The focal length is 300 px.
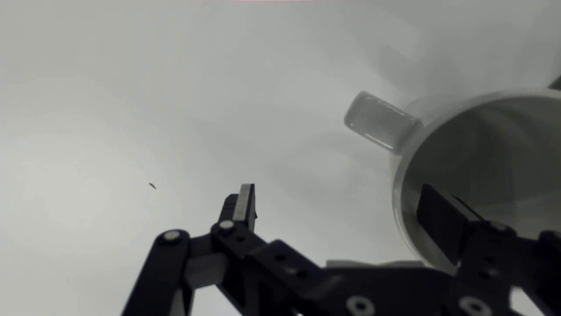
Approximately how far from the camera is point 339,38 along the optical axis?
0.714ft

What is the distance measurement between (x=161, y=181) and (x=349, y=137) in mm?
169

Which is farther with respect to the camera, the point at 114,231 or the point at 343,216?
the point at 114,231

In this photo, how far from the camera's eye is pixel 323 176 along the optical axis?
0.244 meters

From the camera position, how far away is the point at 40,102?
27.4 centimetres

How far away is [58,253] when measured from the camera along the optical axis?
1.026 feet

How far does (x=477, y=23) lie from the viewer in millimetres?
201

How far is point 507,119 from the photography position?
204 millimetres

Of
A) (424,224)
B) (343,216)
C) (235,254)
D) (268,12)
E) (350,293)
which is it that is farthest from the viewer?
(343,216)

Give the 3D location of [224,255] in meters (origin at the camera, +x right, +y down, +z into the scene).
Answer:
(-0.019, 0.035, 0.108)

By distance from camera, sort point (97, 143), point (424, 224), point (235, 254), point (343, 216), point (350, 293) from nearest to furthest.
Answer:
point (350, 293)
point (235, 254)
point (424, 224)
point (343, 216)
point (97, 143)

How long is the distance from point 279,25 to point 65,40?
0.185 metres

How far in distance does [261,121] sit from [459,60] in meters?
0.148

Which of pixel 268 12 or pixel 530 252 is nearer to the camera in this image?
pixel 530 252

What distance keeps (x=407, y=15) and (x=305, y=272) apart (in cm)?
19.7

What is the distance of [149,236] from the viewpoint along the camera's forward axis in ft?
0.944

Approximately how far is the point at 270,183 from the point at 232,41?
0.117m

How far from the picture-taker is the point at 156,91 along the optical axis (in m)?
0.252

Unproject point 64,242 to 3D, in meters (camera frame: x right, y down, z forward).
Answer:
(-0.217, 0.087, 0.308)

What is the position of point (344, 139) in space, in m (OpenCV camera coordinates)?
(0.054, -0.014, 0.234)

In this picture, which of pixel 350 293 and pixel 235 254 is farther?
pixel 235 254

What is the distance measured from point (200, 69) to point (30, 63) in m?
0.159

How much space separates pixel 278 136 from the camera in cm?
24.3
